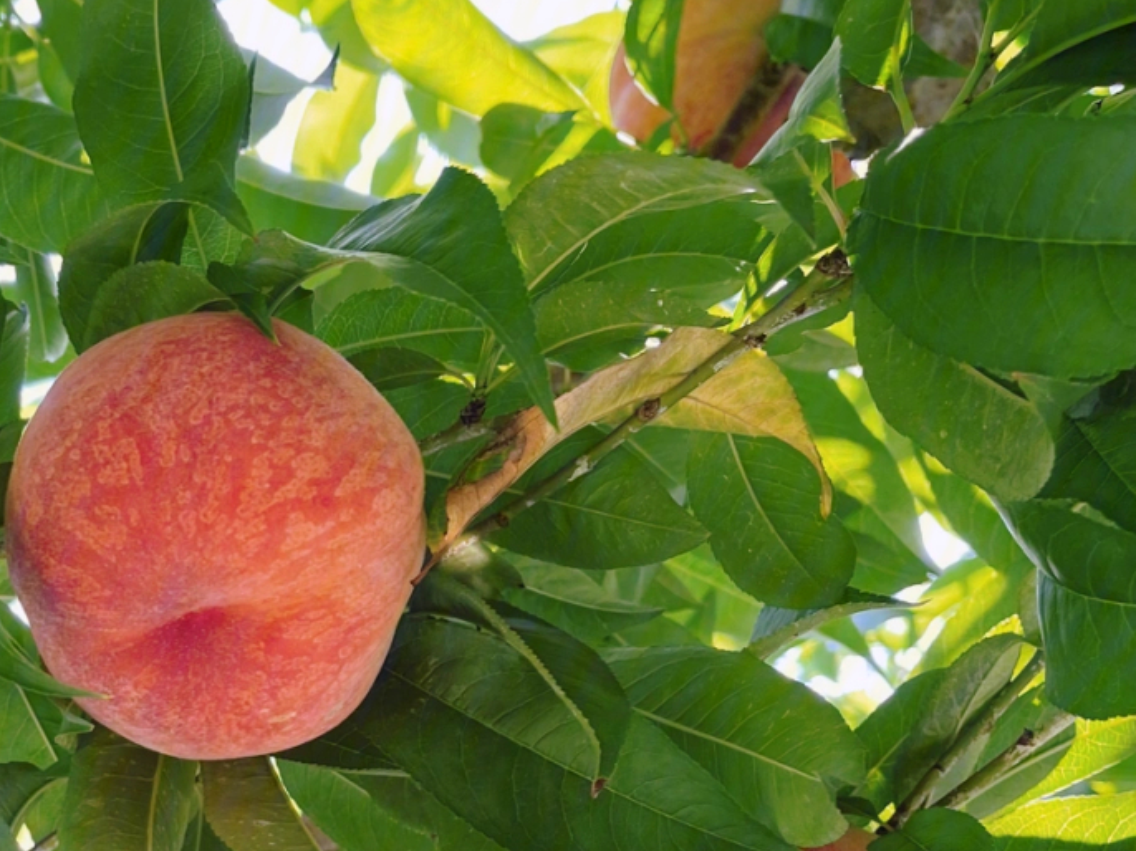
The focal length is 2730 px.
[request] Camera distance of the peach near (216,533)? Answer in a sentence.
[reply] In this image, the depth of the peach near (216,533) is roughly 45.6 centimeters.
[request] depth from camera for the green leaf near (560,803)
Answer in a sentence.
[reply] From the viewpoint of this photo, the green leaf near (560,803) is 47.3 centimeters away.
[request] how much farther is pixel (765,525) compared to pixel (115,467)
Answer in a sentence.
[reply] Measured from the camera, pixel (765,525) sits behind pixel (115,467) by 7.2 centimeters.
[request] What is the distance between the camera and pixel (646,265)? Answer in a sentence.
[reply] Pixel (646,265) appears at a camera distance of 48.0 centimeters.
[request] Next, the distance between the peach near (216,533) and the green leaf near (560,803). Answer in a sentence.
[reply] Measured in 3D, the distance from the peach near (216,533) to the green leaf near (560,803) is 7.7 centimeters.
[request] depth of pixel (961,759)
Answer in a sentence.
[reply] The depth of pixel (961,759) is 55.3 centimeters.
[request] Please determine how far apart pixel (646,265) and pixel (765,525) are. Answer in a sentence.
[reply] From pixel (646,265) to pixel (765,525) it is 6.8 centimeters.
